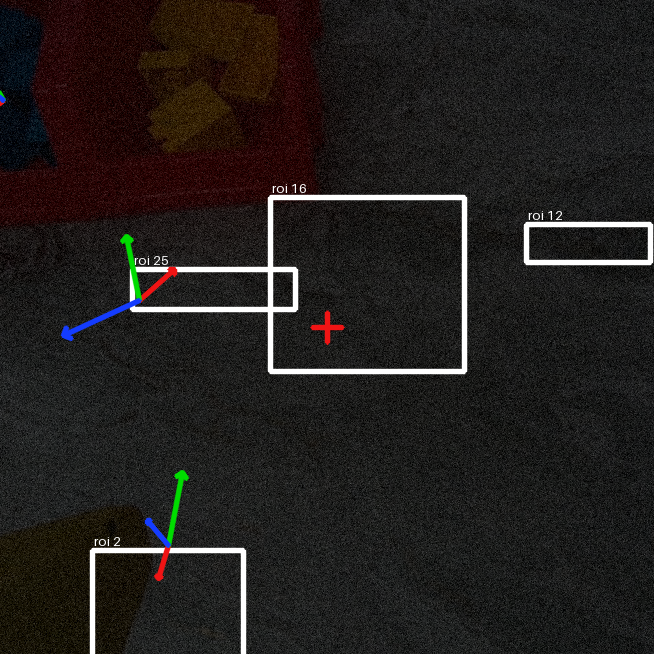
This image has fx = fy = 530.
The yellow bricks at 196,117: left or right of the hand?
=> Left.
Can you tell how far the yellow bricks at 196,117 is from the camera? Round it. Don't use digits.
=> Thirty centimetres.
